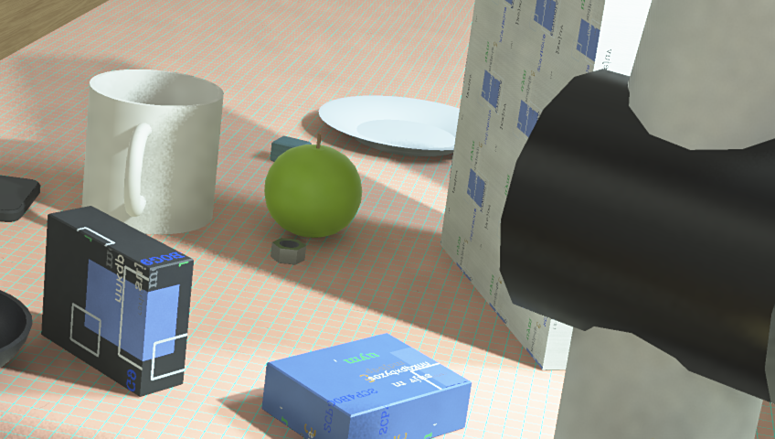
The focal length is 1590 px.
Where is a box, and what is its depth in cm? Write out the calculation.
Pixel: (366, 392)
Endpoints: (264, 385), (471, 385)
Apparent size = 471 − 264 = 207 px
True size ≈ 10.6 cm
Distance = focal length × true size ÷ apparent size = 1590 × 10.6 ÷ 207 = 81.4 cm
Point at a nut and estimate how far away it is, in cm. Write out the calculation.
Pixel: (288, 251)
Endpoints: (272, 249), (304, 253)
Apparent size = √((304 − 272)² + (253 − 249)²) = 32 px
True size ≈ 2.1 cm
Distance = focal length × true size ÷ apparent size = 1590 × 2.1 ÷ 32 = 104.3 cm
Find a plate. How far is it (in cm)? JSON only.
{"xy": [395, 123], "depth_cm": 133.4}
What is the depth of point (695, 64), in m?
0.573
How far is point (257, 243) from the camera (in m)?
1.044
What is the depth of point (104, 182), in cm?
103.2
